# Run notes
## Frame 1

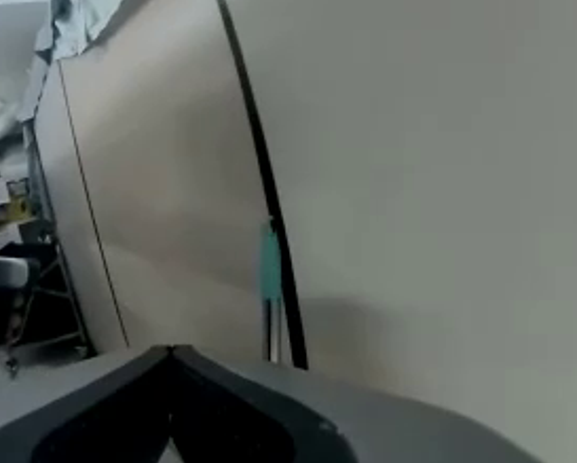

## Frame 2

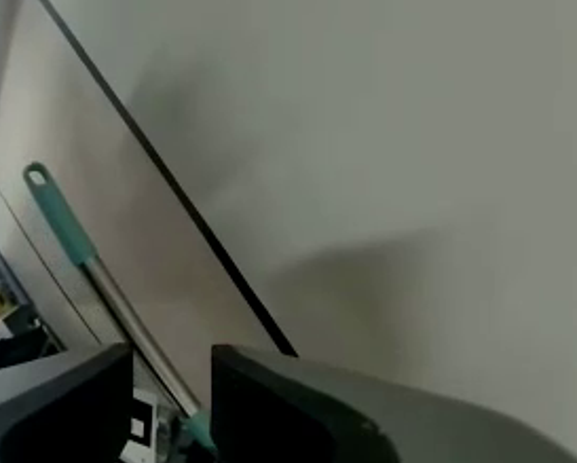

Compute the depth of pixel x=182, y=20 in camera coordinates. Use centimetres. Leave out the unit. 19.5
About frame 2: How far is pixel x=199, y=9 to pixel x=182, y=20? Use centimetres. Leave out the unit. 1.8
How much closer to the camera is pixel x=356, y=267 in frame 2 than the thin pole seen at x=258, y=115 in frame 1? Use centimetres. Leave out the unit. 8.0
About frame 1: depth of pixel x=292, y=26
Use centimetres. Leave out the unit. 27.4
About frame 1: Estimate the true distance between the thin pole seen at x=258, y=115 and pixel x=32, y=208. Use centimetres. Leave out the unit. 281.4
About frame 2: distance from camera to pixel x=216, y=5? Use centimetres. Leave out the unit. 18.0
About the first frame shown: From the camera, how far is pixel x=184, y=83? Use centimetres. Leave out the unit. 41.6
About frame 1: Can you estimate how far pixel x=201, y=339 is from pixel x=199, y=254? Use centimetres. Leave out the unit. 20.0
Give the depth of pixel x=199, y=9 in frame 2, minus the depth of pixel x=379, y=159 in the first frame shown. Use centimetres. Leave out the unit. -9.0
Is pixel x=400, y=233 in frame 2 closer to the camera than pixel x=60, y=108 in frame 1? Yes
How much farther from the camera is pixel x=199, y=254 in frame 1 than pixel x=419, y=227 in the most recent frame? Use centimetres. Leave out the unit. 30.4
